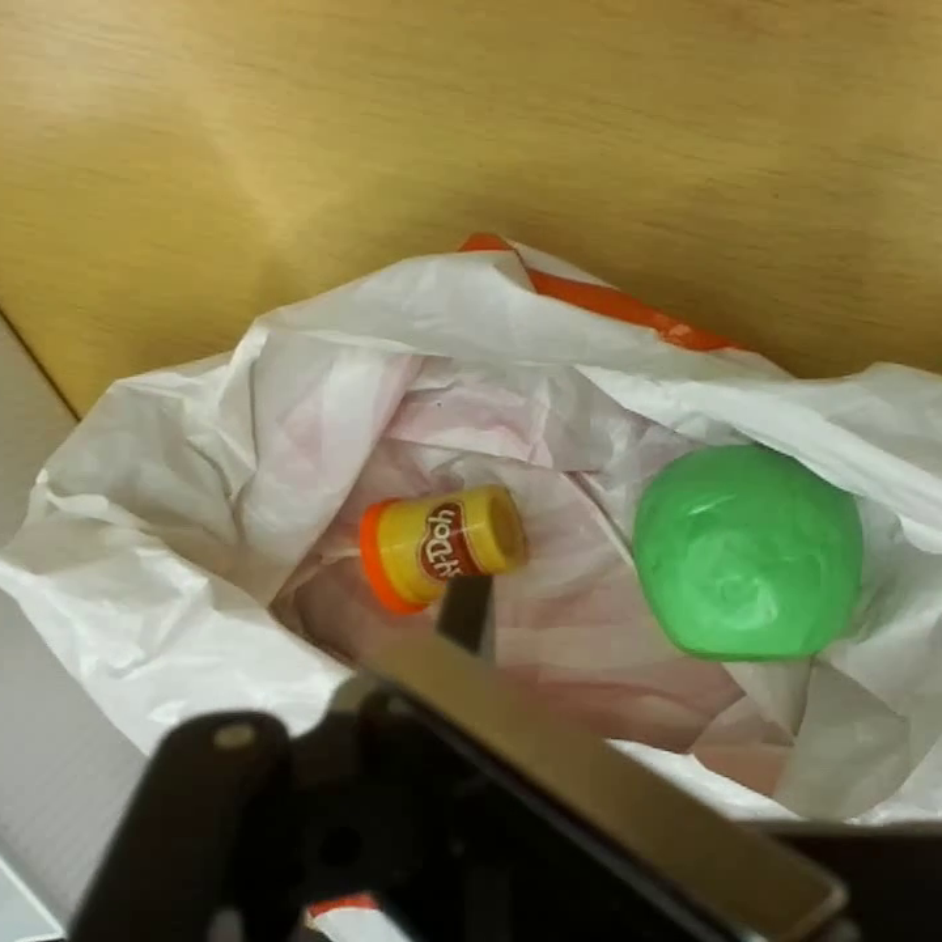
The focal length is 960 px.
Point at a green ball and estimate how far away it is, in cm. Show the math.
Pixel: (746, 527)
Edge pixels: (636, 558), (862, 547)
Apparent size = sqrt((862 - 636)**2 + (558 - 547)**2) = 226 px
Actual size ~ 7.4 cm
Distance = focal length * actual size / apparent size = 960 * 7.4 / 226 = 31.4 cm
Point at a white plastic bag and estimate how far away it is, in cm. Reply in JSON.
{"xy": [432, 381], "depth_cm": 38.2}
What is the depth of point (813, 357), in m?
0.346
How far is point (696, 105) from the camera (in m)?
0.317
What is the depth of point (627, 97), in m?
0.322
